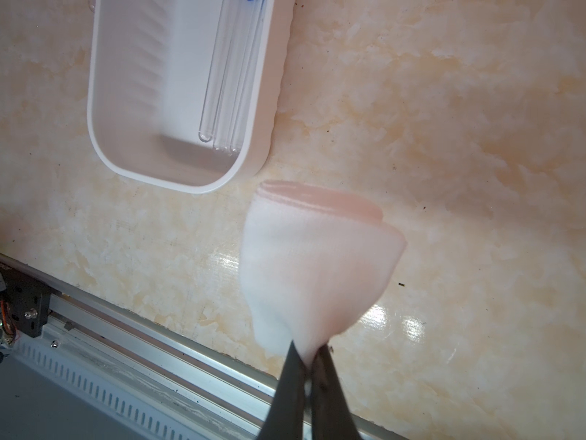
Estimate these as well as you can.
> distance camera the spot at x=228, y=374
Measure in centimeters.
28.4
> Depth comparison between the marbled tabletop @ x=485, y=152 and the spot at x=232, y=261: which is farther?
spot at x=232, y=261
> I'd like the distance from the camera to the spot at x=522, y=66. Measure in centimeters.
17.9
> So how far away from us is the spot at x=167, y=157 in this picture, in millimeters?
280
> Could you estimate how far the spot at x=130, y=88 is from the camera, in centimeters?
25.0
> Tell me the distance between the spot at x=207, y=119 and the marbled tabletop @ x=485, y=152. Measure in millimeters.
261
